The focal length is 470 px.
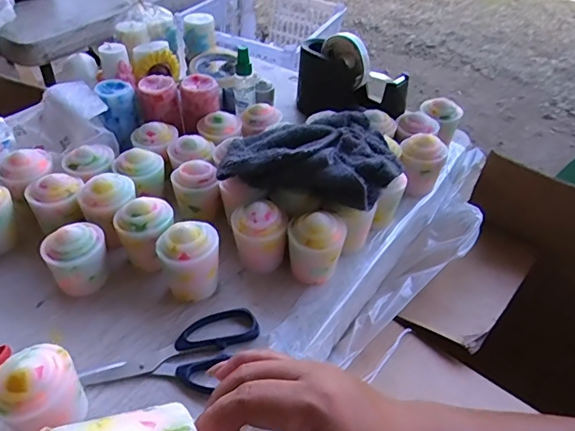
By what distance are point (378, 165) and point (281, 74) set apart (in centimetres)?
43.2

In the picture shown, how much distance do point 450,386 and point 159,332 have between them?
12.67 inches

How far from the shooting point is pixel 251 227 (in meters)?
0.467

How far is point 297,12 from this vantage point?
1322 mm

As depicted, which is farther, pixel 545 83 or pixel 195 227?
pixel 545 83

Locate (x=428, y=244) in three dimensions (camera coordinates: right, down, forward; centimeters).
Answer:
(18.5, 3.8, 62.5)

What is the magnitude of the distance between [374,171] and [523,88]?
8.125 ft

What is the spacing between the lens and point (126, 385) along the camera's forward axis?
15.71 inches

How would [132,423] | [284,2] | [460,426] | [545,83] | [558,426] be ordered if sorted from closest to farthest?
[132,423], [460,426], [558,426], [284,2], [545,83]

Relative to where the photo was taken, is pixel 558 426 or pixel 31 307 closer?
pixel 558 426

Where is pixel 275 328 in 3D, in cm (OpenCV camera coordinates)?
(-1.2, 10.7, 45.0)

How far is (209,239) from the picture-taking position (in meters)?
0.449

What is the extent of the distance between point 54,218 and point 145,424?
348mm

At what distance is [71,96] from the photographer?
600 millimetres

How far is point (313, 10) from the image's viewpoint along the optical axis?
4.291 ft

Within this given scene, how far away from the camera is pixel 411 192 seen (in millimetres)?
605

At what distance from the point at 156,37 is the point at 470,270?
594mm

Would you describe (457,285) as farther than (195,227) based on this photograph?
Yes

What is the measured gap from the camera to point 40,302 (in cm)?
46.9

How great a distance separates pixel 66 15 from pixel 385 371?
3.272 ft

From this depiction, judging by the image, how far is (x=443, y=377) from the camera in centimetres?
53.3

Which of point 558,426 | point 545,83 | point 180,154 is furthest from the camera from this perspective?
point 545,83

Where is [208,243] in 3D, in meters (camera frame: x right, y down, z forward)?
(-0.074, 0.026, 0.443)
